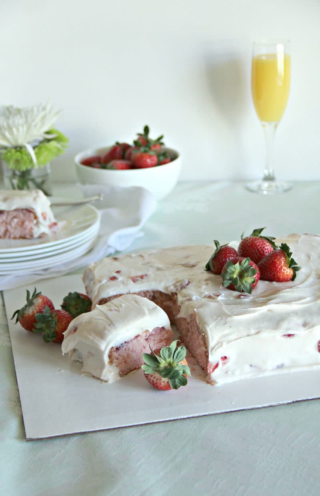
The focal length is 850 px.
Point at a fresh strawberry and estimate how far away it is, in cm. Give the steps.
Pixel: (167, 367)
Edge pixels: (145, 377), (185, 358)
Apparent span = √((185 − 145)² + (377 − 358)²) = 44 px
Actual span ≈ 4.0 cm
Distance = focal length × actual span / apparent span = 850 × 4.0 / 44 = 77.3 cm
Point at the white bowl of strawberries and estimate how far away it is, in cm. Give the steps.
Pixel: (132, 165)
Edge pixels: (75, 164), (181, 166)
Apparent span = √((181 − 75)² + (166 − 164)²) = 106 px
Actual span ≈ 14.0 cm
Distance = focal length × actual span / apparent span = 850 × 14.0 / 106 = 112.3 cm
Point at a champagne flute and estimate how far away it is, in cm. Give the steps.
Pixel: (270, 102)
Edge pixels: (268, 193), (273, 39)
Apparent span = √((273 − 268)² + (193 − 39)²) = 154 px
Actual span ≈ 21.0 cm
Distance = focal length × actual span / apparent span = 850 × 21.0 / 154 = 115.9 cm
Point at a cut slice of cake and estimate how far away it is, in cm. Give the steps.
Pixel: (117, 336)
Edge pixels: (64, 353), (167, 316)
Apparent span = √((167 − 64)² + (353 − 316)²) = 109 px
Actual span ≈ 10.3 cm
Distance = focal length × actual span / apparent span = 850 × 10.3 / 109 = 80.3 cm
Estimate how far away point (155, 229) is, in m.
1.097
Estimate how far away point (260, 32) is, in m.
1.215
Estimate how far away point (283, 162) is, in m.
1.286
